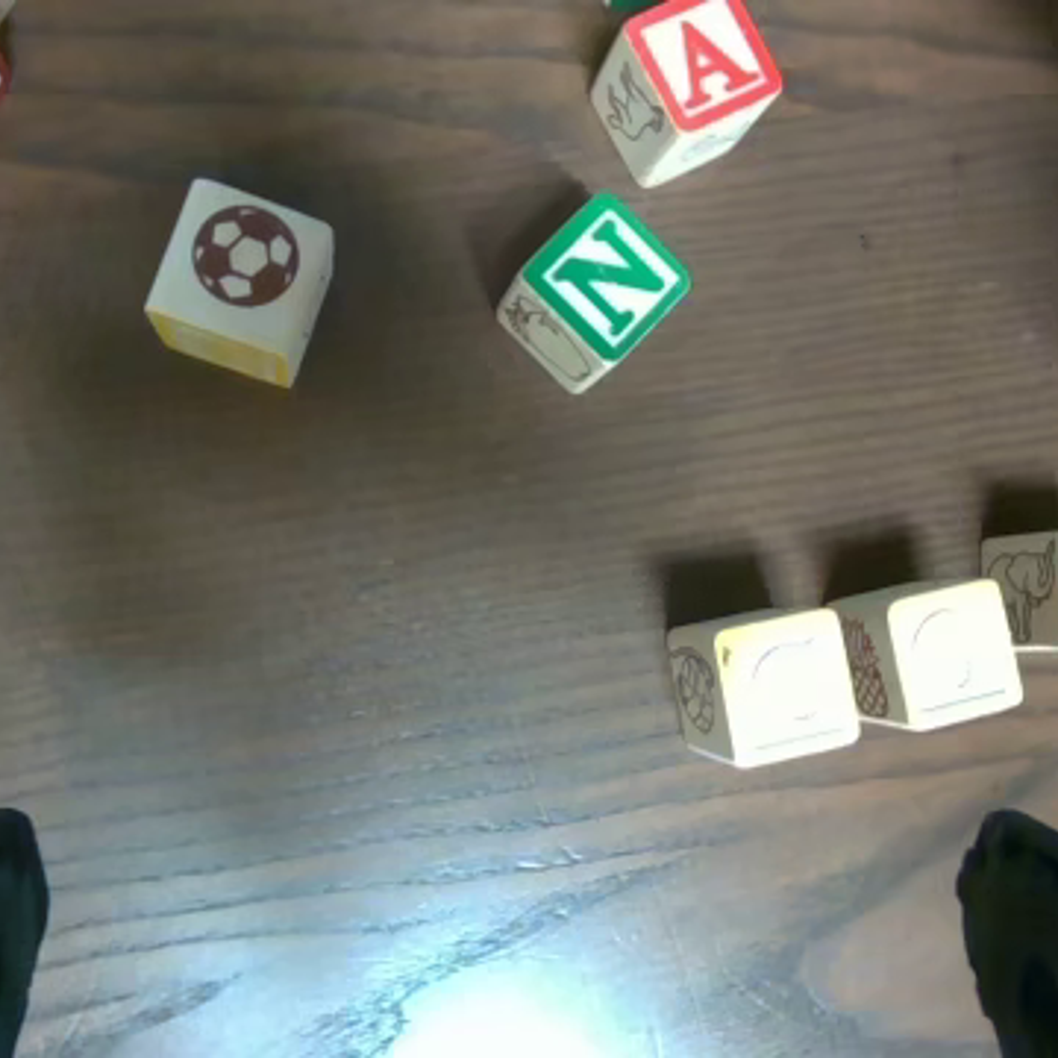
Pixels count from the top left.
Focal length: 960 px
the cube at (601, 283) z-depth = 20.7 centimeters
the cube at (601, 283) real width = 3.9 centimeters
